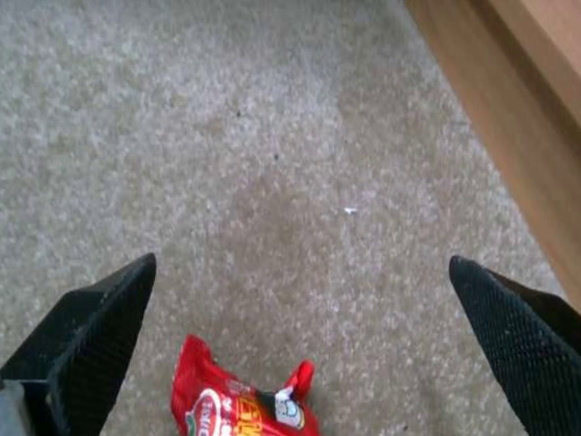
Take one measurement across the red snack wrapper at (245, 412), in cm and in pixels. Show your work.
Actual size ≈ 6.3 cm
Edges: (172, 396), (319, 429)
Size in the image = √((319 − 172)² + (429 − 396)²) = 151 px
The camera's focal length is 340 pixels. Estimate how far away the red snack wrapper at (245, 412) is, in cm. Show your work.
Depth = focal length × actual size / size in the image = 340 × 6.3 / 151 = 14.2 cm
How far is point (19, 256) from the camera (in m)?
0.17
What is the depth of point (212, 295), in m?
0.18
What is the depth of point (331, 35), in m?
0.28
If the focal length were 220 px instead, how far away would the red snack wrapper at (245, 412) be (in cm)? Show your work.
Depth = focal length × actual size / size in the image = 220 × 6.3 / 151 = 9.2 cm
